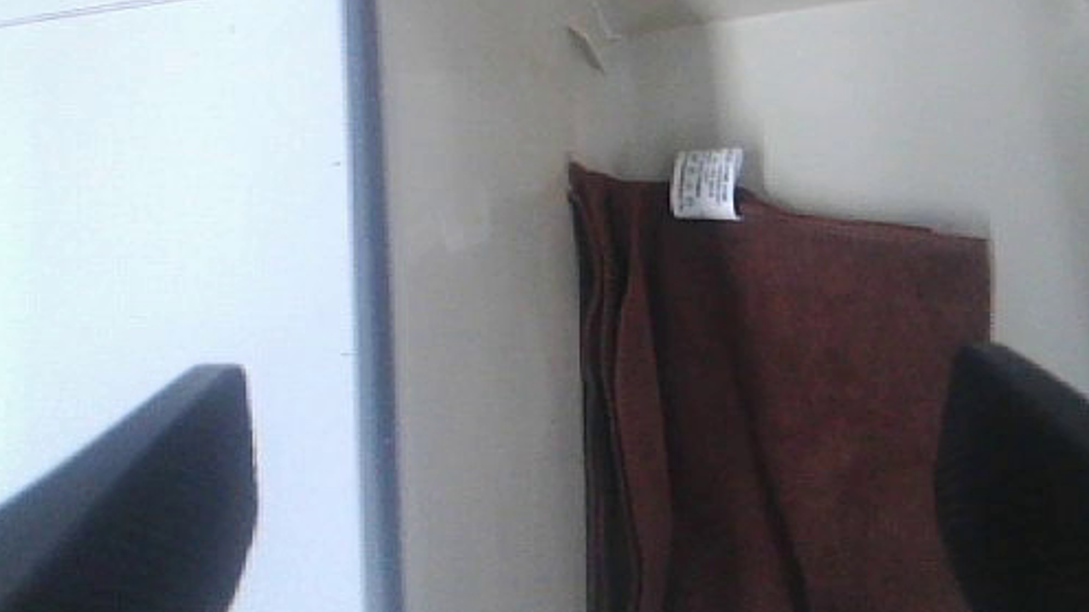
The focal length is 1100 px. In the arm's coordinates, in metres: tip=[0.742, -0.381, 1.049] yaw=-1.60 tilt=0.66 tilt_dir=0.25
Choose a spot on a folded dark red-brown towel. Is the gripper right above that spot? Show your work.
Folded dark red-brown towel: pixel (784, 431)
Where the gripper would land: (729, 446)
Gap right in the picture ≈ 0.019 m
Gap up in the picture ≈ 0.005 m
Picture right, in the arm's axes = (cos(yaw), sin(yaw)) = (cos(-1.60), sin(-1.60)) = (-0.029, -1.000)
Picture up, in the arm's axes = (-sin(yaw), cos(yaw)) = (1.000, -0.029)
Move = gap right × picture right + gap up × picture up = 0.019 × (-0.029, -1.000) + 0.005 × (1.000, -0.029) = (0.004, -0.019) m
Target = tip + move = (0.742, -0.381) + (0.004, -0.019) = (0.746, -0.400) m
Distance to move = √(0.004² + (-0.019)²) = 0.019 m
Lined up (within 0.02 m)? 0.019 < 0.02, so yes
